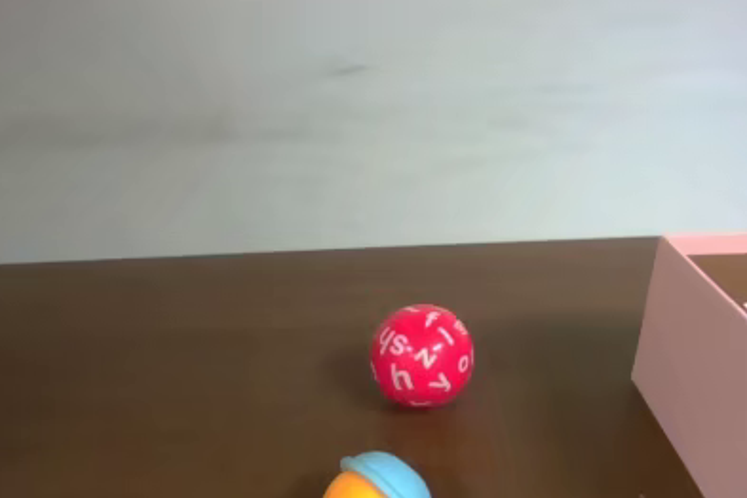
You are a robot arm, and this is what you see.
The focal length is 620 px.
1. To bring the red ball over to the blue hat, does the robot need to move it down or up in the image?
down
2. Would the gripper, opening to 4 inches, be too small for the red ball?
no
